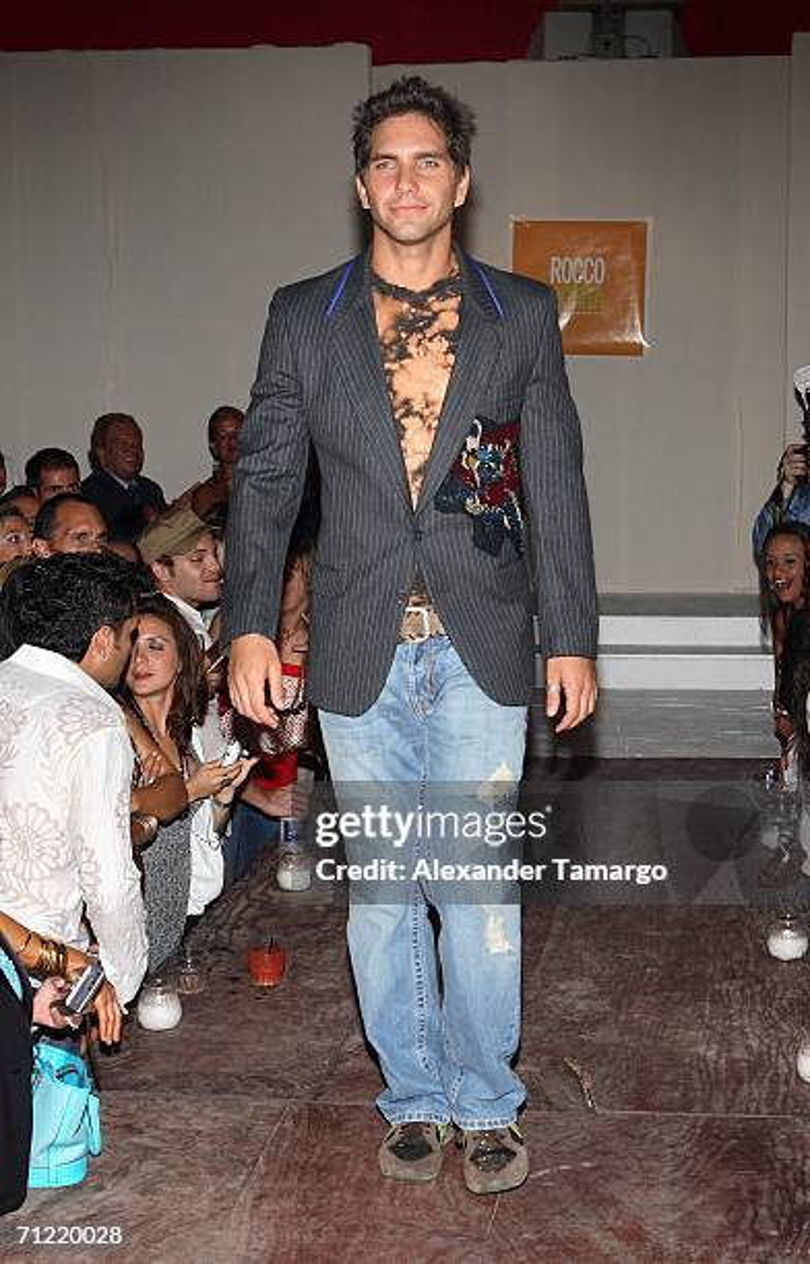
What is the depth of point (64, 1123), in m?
3.004
